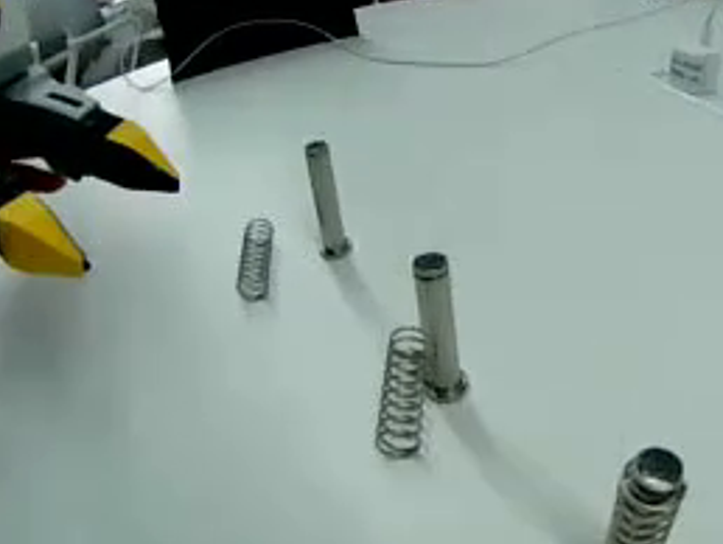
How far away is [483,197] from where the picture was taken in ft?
1.052

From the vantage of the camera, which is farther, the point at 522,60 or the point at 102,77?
the point at 102,77

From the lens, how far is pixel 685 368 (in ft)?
0.650

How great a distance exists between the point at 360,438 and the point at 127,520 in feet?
0.310

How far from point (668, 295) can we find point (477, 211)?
113mm

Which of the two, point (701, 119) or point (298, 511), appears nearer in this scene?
point (298, 511)

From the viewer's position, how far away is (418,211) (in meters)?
0.319

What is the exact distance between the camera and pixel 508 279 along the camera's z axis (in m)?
0.260

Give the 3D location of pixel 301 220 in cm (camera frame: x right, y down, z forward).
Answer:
(-3.5, -2.9, 33.1)

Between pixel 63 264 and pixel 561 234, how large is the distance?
232 millimetres

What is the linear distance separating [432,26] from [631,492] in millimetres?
652

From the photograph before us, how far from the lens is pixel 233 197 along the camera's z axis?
0.371 metres

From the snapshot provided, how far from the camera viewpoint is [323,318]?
0.260 m

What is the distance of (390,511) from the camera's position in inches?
6.98

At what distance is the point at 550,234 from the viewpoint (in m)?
0.283

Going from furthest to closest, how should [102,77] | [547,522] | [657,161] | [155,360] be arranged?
[102,77] > [657,161] > [155,360] > [547,522]

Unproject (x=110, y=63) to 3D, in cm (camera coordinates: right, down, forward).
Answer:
(-109.4, -84.0, 219.1)
